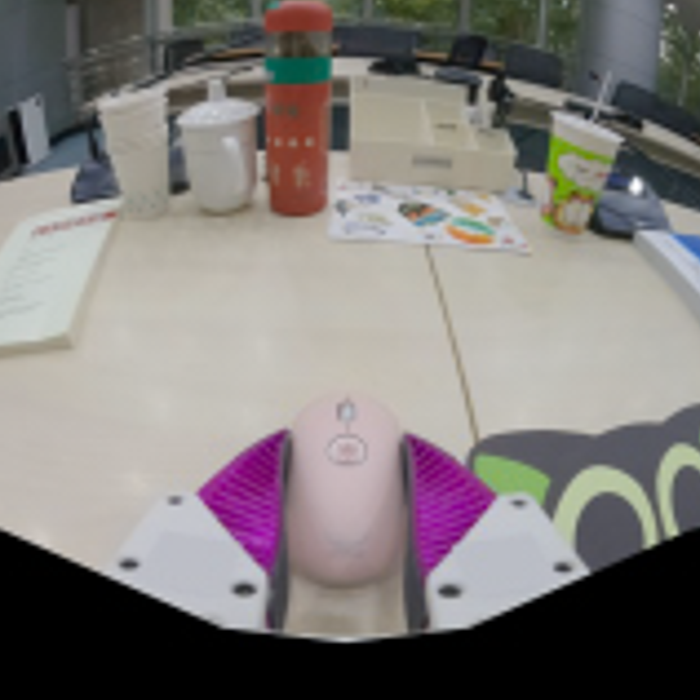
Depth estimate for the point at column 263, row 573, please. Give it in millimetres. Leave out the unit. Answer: 76
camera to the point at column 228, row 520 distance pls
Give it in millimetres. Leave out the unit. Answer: 95
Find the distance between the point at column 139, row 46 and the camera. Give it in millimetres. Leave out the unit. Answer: 3061
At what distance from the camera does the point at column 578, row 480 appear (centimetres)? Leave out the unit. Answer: 19.2
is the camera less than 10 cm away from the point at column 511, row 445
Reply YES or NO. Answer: NO
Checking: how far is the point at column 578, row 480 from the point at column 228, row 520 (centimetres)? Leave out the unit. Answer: 19.6
